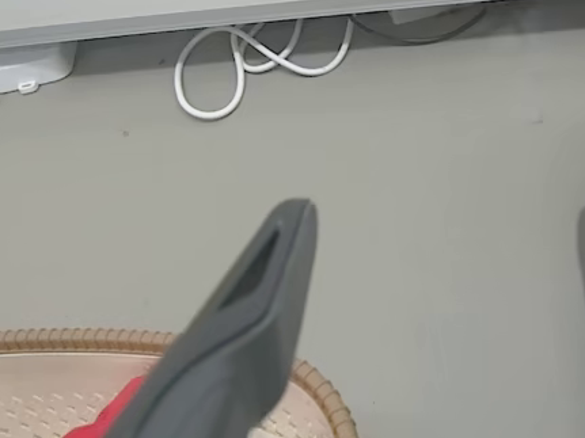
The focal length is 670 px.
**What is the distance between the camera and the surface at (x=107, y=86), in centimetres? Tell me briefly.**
The camera is separated from the surface at (x=107, y=86) by 80.4 cm.

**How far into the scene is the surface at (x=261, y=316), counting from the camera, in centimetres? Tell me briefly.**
The surface at (x=261, y=316) is at a depth of 8.4 cm.

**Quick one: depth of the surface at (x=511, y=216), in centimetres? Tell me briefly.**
In this image, the depth of the surface at (x=511, y=216) is roughly 54.7 cm.

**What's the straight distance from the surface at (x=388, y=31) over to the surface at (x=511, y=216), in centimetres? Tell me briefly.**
The real-world distance between the surface at (x=388, y=31) and the surface at (x=511, y=216) is approximately 29.6 cm.

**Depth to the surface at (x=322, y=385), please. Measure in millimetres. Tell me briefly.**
The surface at (x=322, y=385) has a depth from the camera of 320 mm.

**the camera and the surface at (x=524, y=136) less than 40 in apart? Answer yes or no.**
yes

